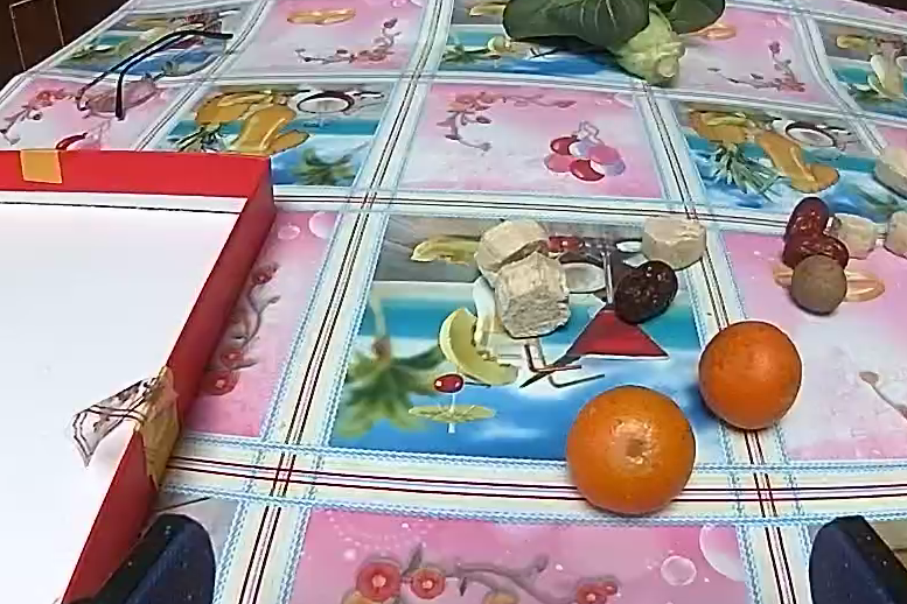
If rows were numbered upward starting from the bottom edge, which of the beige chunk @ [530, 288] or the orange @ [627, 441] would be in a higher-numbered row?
the beige chunk
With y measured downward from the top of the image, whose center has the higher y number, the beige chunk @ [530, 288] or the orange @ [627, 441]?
the orange
